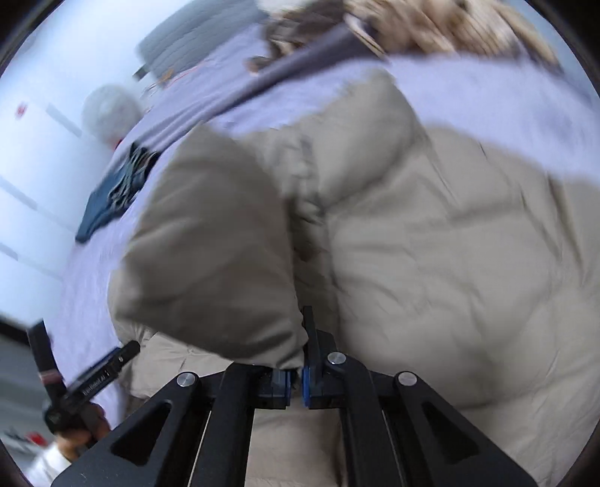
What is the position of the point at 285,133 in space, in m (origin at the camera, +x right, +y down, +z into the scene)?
(-0.011, -0.128, 0.219)

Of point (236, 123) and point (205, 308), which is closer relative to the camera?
point (205, 308)

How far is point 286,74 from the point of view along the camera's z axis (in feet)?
1.288

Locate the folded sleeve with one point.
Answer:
(210, 255)

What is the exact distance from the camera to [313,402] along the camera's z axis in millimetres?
67

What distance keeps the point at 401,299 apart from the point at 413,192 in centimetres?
8.4

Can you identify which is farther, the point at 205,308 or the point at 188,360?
the point at 188,360

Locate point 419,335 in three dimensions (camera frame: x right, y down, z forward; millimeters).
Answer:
(81, 53, 130)

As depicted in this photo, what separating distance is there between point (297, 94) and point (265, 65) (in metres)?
0.159

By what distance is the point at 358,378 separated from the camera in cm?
6.9

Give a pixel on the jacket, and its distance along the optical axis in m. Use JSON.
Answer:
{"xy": [450, 262], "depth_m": 0.136}

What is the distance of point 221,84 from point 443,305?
75.0 cm

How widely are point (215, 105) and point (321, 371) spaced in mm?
562

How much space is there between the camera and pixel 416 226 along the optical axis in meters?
0.155

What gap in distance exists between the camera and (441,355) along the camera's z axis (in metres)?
0.117

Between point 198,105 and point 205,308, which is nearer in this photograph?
point 205,308

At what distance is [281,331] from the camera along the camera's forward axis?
0.268 feet

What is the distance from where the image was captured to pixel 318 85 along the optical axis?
0.333 metres

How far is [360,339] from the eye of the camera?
0.477ft
